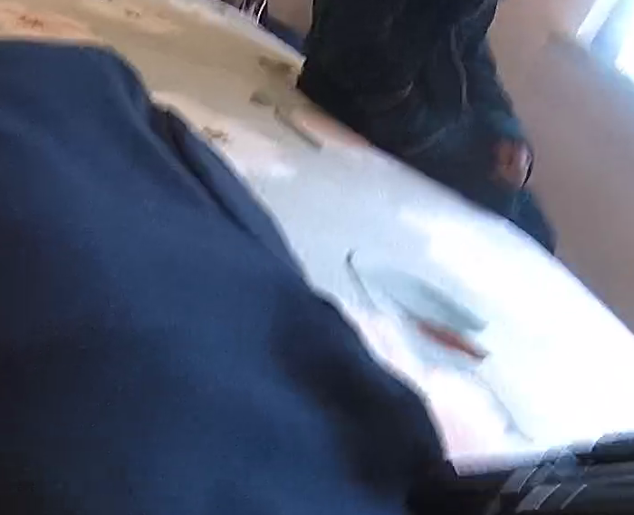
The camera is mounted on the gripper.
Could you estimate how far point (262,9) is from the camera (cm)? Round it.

From the viewpoint of this photo, point (262,9) is 191 centimetres away.

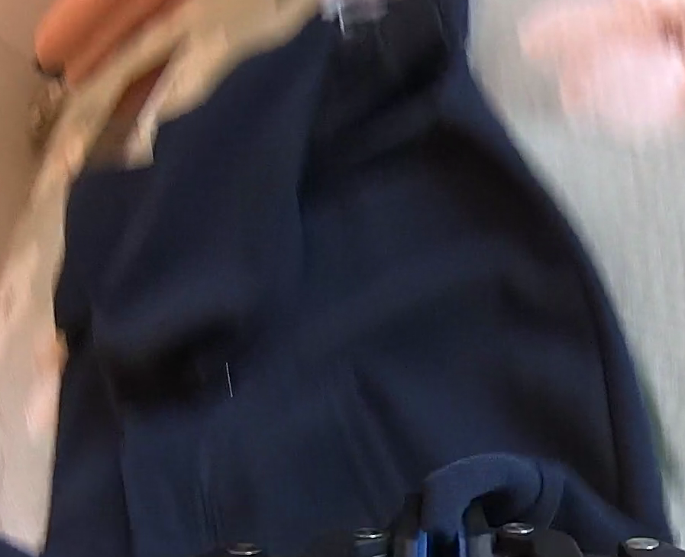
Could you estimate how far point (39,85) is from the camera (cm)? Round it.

From the viewpoint of this photo, point (39,85) is 188 centimetres away.

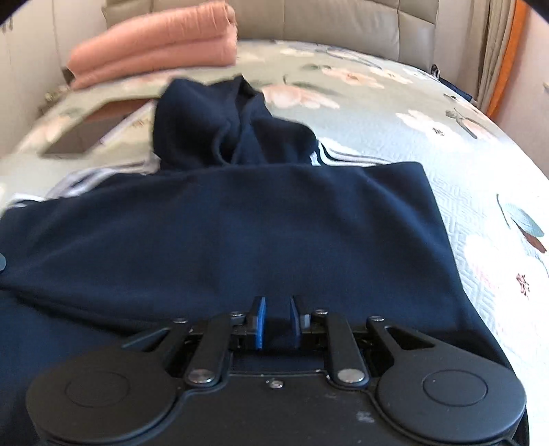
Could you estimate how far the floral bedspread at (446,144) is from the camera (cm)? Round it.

From the viewpoint of this photo, the floral bedspread at (446,144) is 43 centimetres away.

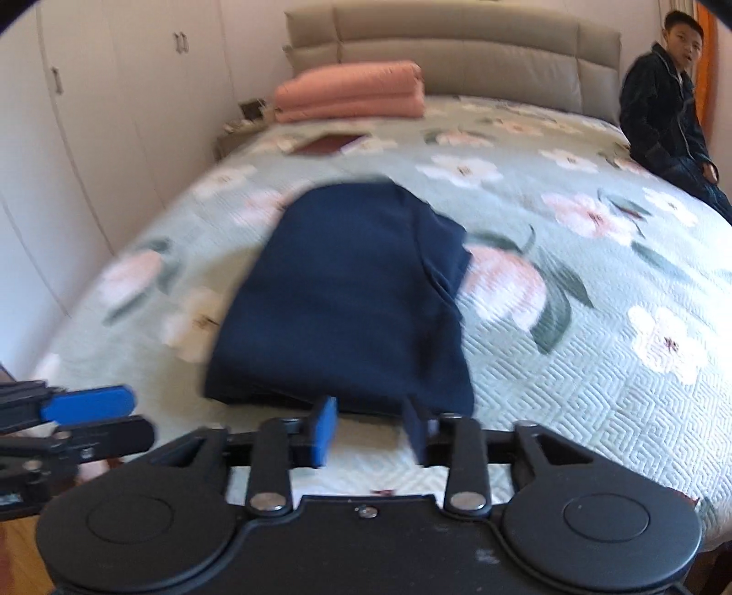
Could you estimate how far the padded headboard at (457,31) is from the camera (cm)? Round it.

From the viewpoint of this photo, the padded headboard at (457,31) is 126 centimetres away.

